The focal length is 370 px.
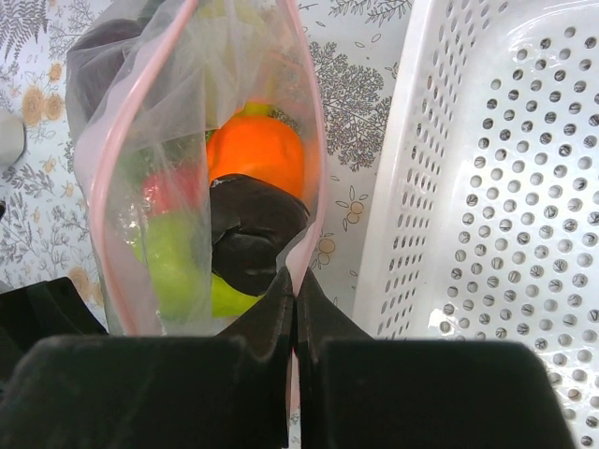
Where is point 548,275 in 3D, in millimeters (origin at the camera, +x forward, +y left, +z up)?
(212, -145, -27)

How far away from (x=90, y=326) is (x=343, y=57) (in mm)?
244

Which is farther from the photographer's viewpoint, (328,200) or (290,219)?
(328,200)

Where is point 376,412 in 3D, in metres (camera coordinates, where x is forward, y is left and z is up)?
(0.030, -0.006, -0.015)

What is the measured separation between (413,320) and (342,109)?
15.6 cm

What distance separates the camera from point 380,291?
0.182 meters

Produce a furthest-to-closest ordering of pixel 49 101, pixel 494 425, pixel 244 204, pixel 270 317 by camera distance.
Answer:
1. pixel 49 101
2. pixel 244 204
3. pixel 270 317
4. pixel 494 425

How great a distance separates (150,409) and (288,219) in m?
0.160

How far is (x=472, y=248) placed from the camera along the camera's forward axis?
0.229 metres

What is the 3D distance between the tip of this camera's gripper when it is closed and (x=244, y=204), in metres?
0.055

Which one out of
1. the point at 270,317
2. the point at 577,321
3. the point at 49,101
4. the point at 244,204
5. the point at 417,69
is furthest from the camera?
the point at 49,101

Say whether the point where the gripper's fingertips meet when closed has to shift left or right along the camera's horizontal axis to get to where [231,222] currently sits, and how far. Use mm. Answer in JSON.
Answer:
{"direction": "left", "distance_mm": 33}

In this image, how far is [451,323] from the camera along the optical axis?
236 millimetres

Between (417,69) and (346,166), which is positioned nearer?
(417,69)

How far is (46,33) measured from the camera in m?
0.415

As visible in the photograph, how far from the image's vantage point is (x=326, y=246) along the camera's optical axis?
0.906ft

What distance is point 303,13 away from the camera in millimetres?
280

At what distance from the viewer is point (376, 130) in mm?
258

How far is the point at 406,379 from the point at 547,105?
23.9cm

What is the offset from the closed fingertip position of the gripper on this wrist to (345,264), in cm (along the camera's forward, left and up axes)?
(12.2, -3.5, -0.7)

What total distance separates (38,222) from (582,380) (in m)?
0.529

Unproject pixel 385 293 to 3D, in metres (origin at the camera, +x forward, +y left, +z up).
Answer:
(0.188, -0.044, -0.033)

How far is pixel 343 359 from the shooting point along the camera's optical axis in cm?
3.3

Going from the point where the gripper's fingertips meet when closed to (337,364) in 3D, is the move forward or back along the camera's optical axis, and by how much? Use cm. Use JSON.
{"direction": "back", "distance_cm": 11.5}

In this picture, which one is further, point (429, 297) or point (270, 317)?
point (429, 297)

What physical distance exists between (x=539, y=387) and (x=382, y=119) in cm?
24.6

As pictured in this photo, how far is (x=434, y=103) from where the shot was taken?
19.1cm
